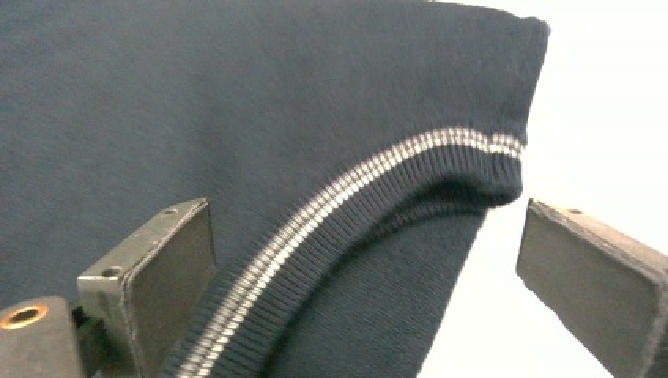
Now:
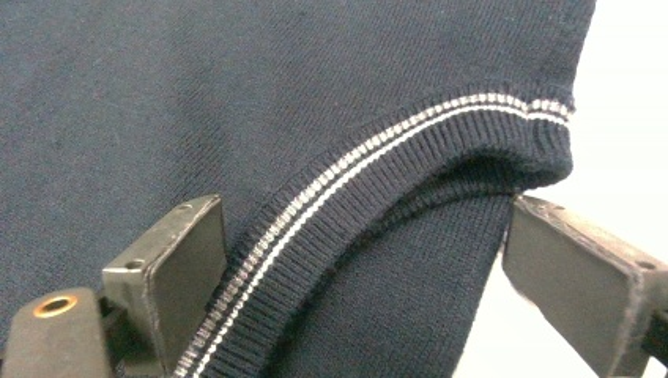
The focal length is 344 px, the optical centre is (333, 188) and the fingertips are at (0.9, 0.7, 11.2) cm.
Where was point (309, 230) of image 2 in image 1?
[309, 242]
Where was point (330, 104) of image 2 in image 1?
[327, 136]
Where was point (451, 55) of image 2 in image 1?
[428, 96]
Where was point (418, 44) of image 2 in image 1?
[401, 86]
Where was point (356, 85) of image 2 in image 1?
[349, 120]
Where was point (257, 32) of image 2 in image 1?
[266, 74]
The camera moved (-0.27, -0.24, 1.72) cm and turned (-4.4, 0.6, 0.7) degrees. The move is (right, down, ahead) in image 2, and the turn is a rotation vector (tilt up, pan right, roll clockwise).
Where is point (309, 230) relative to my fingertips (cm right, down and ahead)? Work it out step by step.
Same point in image 1: (309, 242)
Lens distortion: small
With the camera's turn undone = (309, 242) rotated by (4.4, -0.6, -0.7) degrees = (306, 216)
Parallax in y = 216 - 230 = -14 px
Pixels from centre = 216 - 188 = 28 px
Depth = (focal length * move down - pixels from centre * move ahead) / parallax = (344 * (-0.24) - 28 * 1.72) / (-14) = (-82.56 - 48.16) / (-14) = -130.72 / (-14) = 9.3 cm
Right of the camera = (x - centre x) * depth / focal length = (309 - 333) * 9.3 / 344 = -0.6 cm
Down from the camera = (y - centre y) * depth / focal length = (230 - 188) * 9.3 / 344 = 1.1 cm
From the fingertips = (right, down, depth) - fingertips = (-0.6, 1.1, 9.3) - (0.9, 0.7, 11.2) = (-1.5, 0.4, -1.9) cm
Between the fingers? yes
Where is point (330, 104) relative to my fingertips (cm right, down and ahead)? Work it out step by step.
Same point in image 1: (327, 136)
Lens distortion: small
With the camera's turn undone = (327, 136) rotated by (4.4, -0.6, -0.7) degrees = (322, 109)
Parallax in x = 322 - 330 = -8 px, too small to triangulate
Depth ≈ 10.4 cm
Right of the camera = (x - centre x) * depth / focal length = (330 - 333) * 10.4 / 344 = -0.1 cm
Down from the camera = (y - centre y) * depth / focal length = (104 - 188) * 10.4 / 344 = -2.5 cm
From the fingertips = (right, down, depth) - fingertips = (-0.1, -2.5, 10.4) - (0.9, 0.7, 11.2) = (-1.0, -3.2, -0.8) cm
Between the fingers? no
